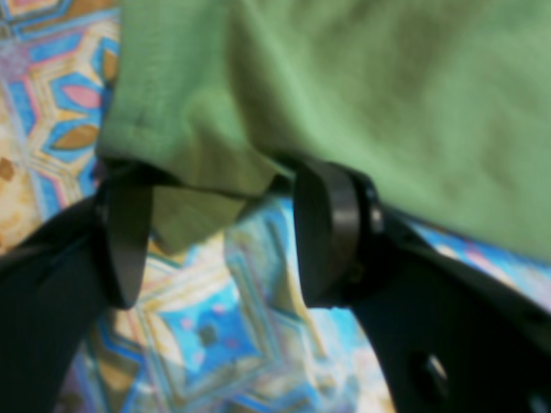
> The spot at pixel (422,88) — depth? Roughly is fine. Tell me briefly.
150 mm, roughly.
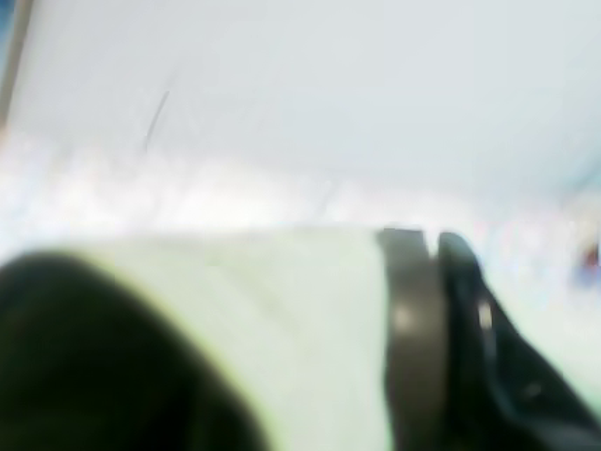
> The spot at pixel (528,244) — depth? Roughly is fine. Tell me briefly.
856 mm, roughly.
